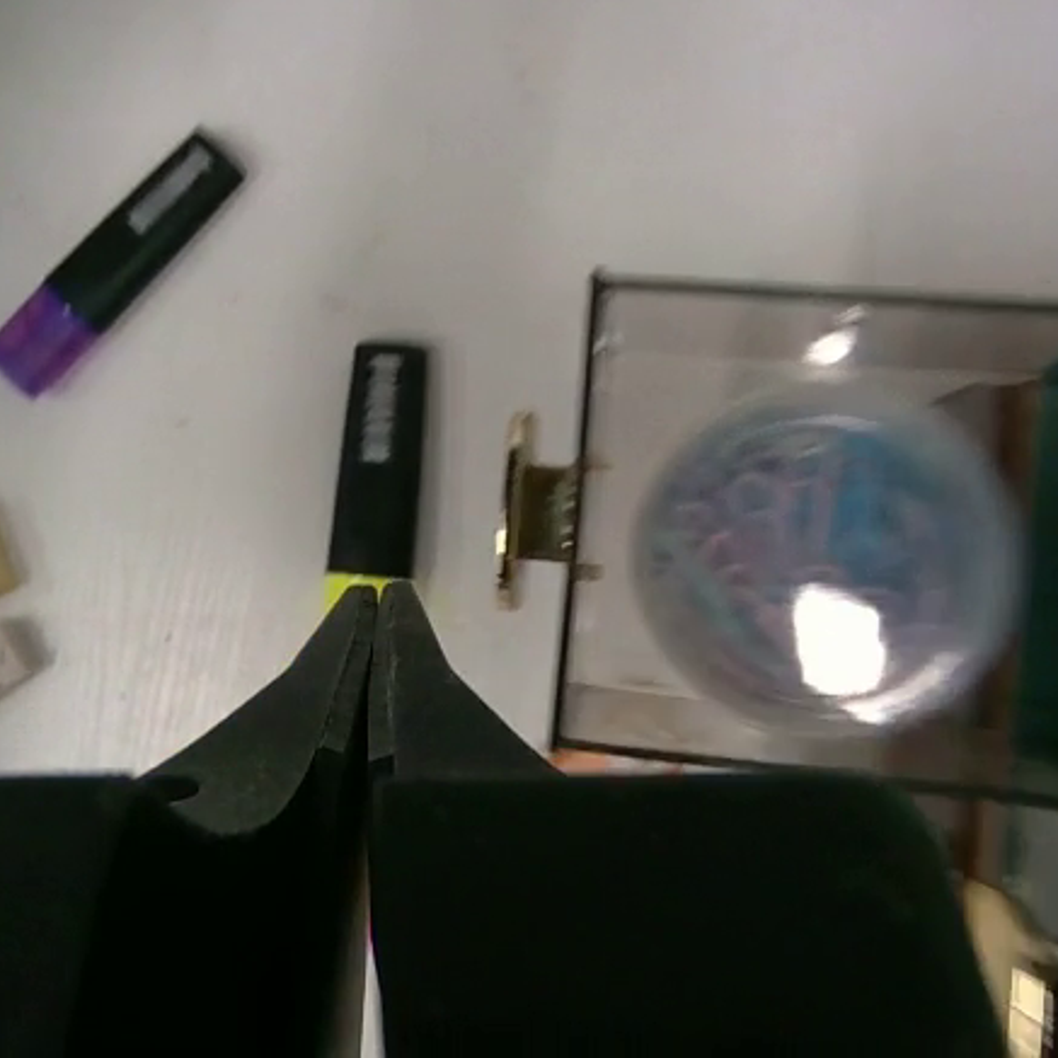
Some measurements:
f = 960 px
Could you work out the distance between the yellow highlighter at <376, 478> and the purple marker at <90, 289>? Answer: 114 mm.
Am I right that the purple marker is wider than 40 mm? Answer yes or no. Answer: No.
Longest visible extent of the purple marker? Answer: 104 mm.
